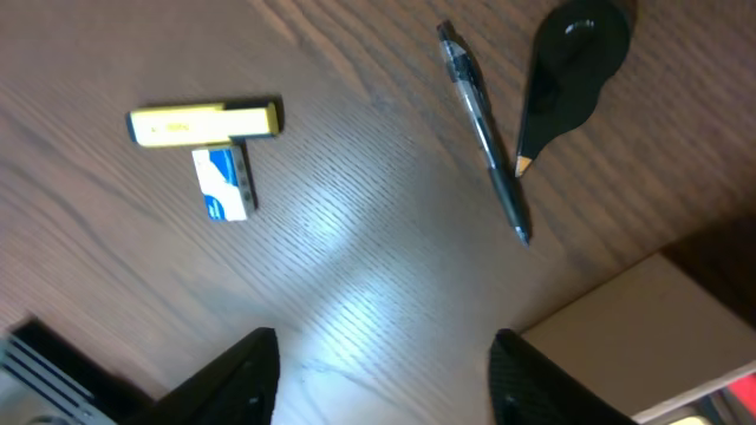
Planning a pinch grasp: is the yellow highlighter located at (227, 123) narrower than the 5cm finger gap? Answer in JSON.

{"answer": true}

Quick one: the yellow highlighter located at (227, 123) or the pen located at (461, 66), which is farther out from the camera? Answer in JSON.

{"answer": "yellow highlighter"}

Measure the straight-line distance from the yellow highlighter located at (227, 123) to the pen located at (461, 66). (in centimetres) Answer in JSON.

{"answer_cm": 15.6}

